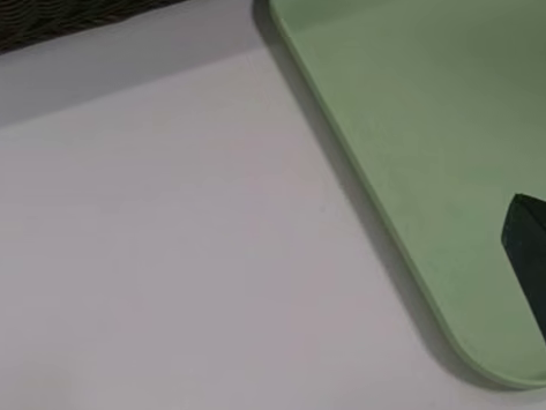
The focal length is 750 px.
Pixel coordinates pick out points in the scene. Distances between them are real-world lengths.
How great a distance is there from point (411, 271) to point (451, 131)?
0.280ft

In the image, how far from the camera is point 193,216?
0.37m

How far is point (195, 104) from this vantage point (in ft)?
1.32

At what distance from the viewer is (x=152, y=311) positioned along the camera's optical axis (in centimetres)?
34.1

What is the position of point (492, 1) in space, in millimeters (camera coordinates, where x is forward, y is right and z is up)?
(449, 122, 115)

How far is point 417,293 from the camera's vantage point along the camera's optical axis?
35.8cm

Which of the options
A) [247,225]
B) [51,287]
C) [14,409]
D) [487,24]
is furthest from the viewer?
[487,24]

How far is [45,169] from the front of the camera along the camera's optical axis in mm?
373

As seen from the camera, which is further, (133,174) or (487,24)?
(487,24)

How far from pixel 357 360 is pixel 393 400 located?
2.3 centimetres

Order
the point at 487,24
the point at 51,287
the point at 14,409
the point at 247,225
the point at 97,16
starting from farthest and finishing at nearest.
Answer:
the point at 487,24 → the point at 97,16 → the point at 247,225 → the point at 51,287 → the point at 14,409

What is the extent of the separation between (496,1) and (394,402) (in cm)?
24.5

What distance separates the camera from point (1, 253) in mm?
348

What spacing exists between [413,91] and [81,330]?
215 mm

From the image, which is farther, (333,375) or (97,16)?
(97,16)

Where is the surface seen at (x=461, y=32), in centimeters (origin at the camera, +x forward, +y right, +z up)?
(43.6, 10.2, 9.5)

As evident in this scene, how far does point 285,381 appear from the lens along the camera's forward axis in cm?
33.1

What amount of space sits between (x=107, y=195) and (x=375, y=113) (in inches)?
5.76

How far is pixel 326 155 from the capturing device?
0.39 metres

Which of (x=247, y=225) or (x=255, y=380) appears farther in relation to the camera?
(x=247, y=225)

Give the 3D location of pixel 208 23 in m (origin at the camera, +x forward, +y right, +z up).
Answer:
(0.430, -0.038, 0.103)

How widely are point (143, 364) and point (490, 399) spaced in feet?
0.50

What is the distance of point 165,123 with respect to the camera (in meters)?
0.39
